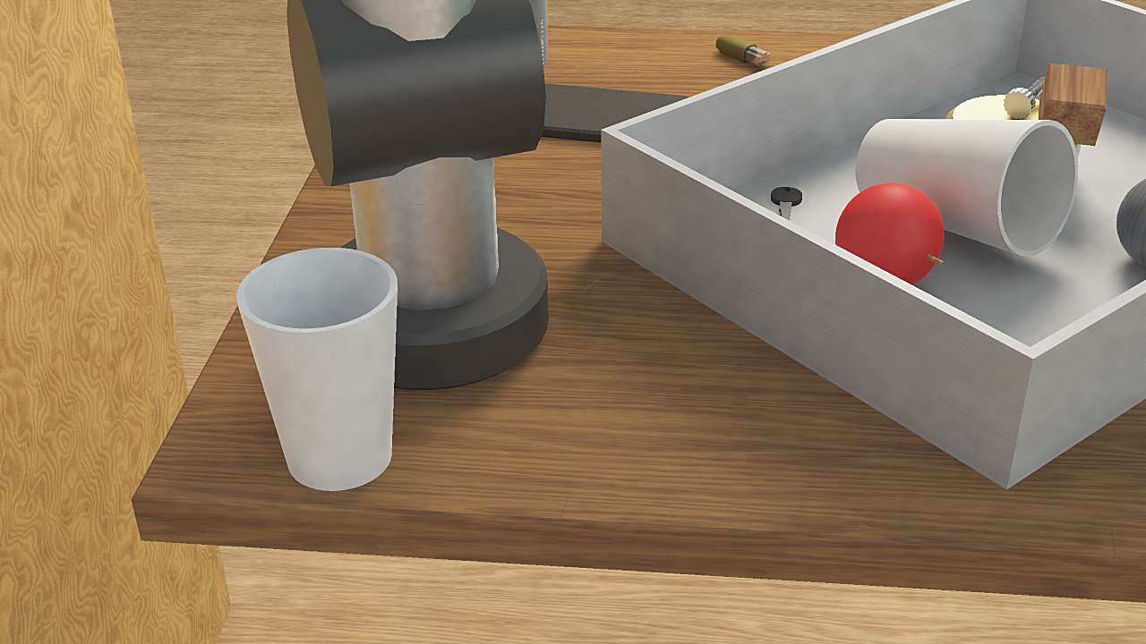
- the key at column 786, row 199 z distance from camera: 89.5 cm
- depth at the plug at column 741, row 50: 108.3 cm
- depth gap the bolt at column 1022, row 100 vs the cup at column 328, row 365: 28.0 cm
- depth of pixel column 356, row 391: 64.2 cm
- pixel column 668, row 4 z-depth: 309.5 cm
